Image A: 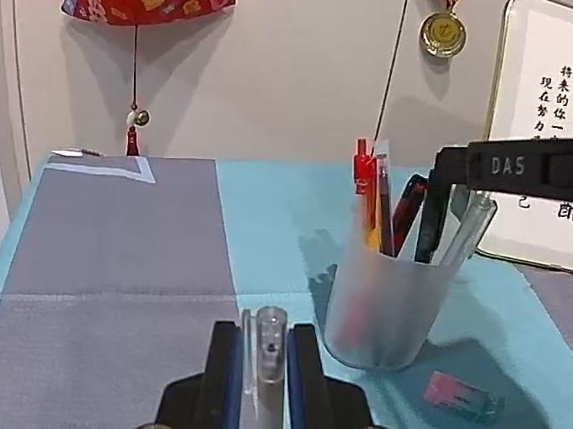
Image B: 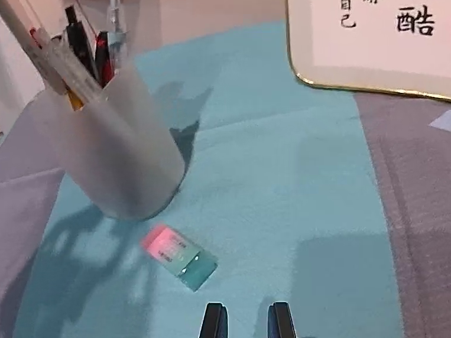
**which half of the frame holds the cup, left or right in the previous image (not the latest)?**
Right.

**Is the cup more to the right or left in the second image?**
Left.

